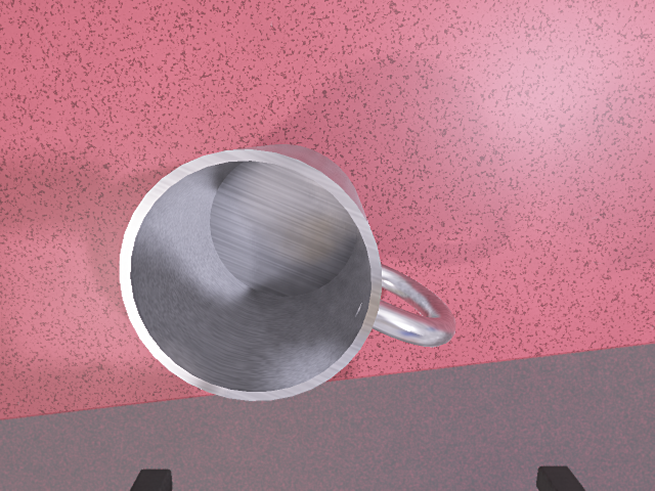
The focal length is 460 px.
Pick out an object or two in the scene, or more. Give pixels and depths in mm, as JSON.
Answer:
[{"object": "mug", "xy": [264, 274], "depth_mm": 219}]

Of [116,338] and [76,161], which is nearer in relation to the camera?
[76,161]

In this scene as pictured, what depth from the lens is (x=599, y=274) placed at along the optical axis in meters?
0.221

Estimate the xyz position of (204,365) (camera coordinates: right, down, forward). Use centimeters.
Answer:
(-3.9, 3.8, 14.5)

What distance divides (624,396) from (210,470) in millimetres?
1022

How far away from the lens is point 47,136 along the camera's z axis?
0.210 m

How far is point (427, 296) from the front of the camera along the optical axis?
183 millimetres

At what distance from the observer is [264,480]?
1.160 m

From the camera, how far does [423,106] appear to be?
0.670 feet

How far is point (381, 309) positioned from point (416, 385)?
1.015m

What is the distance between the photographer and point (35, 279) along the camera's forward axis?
226mm

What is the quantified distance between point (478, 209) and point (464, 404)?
1.005 metres

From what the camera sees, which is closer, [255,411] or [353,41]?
[353,41]

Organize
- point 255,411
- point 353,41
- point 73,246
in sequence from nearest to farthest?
point 353,41, point 73,246, point 255,411

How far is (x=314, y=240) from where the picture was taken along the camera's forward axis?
215 millimetres

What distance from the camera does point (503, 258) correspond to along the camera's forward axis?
22.0 cm

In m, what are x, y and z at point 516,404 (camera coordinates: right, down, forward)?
(0.451, 0.380, 1.098)

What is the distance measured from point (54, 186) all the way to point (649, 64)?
272mm
